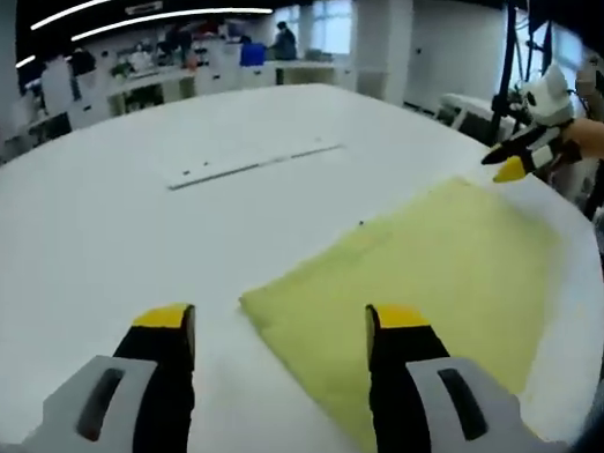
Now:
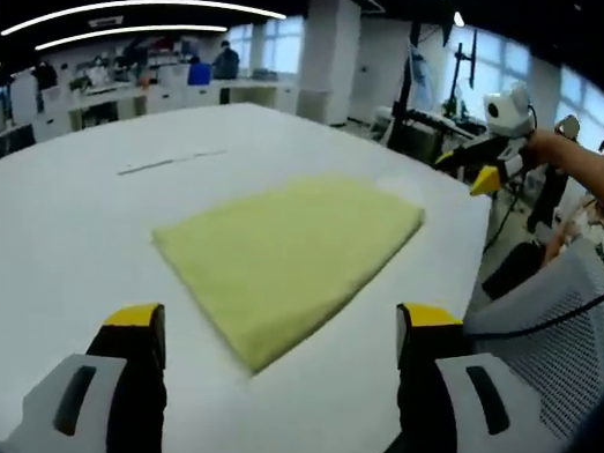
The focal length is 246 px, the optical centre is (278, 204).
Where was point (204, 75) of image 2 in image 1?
[258, 56]
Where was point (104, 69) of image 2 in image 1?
[147, 55]
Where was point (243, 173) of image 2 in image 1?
[376, 194]
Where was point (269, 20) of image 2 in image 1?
[316, 1]
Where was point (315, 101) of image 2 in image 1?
[374, 83]
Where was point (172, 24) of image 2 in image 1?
[215, 8]
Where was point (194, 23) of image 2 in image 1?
[238, 6]
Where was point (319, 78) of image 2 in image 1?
[375, 59]
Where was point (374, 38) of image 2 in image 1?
[428, 19]
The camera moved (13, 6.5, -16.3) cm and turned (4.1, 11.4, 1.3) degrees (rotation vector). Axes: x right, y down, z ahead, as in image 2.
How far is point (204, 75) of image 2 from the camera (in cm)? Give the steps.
Match in image 1: (258, 56)
Lens distortion: too large to triangulate
Depth by eye: about 230.6 cm
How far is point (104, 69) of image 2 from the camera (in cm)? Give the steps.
Match in image 1: (147, 55)
Lens distortion: too large to triangulate
Depth by eye: about 354.5 cm
